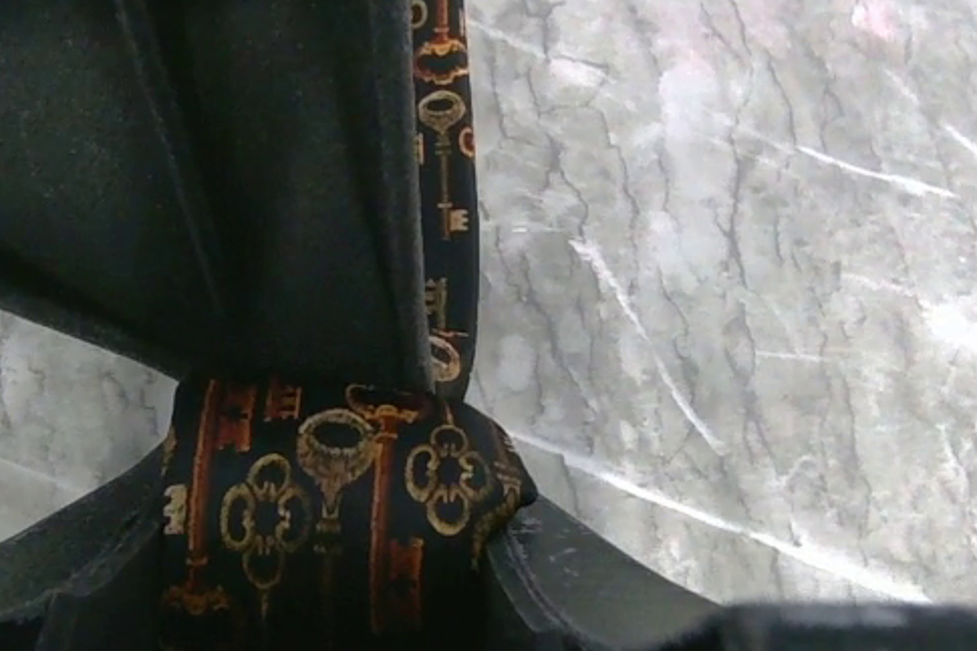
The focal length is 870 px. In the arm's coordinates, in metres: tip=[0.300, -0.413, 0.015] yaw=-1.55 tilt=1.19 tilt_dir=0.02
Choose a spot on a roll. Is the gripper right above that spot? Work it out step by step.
Roll: at (329, 577)
Spot straight below the gripper: (342, 431)
Gap right in the picture ≈ 0.002 m
Gap up in the picture ≈ -0.026 m
Picture right, in the arm's axes = (cos(yaw), sin(yaw)) = (cos(-1.55), sin(-1.55)) = (0.021, -1.000)
Picture up, in the arm's axes = (-sin(yaw), cos(yaw)) = (1.000, 0.021)
Move = gap right × picture right + gap up × picture up = 0.002 × (0.021, -1.000) + (-0.026) × (1.000, 0.021) = (-0.026, -0.003) m
New position = tip + move = (0.300, -0.413) + (-0.026, -0.003) = (0.274, -0.416) m
Distance to move = √((-0.026)² + (-0.003)²) = 0.026 m
Lined up (within 0.02 m)? 0.026 ≥ 0.02, so no
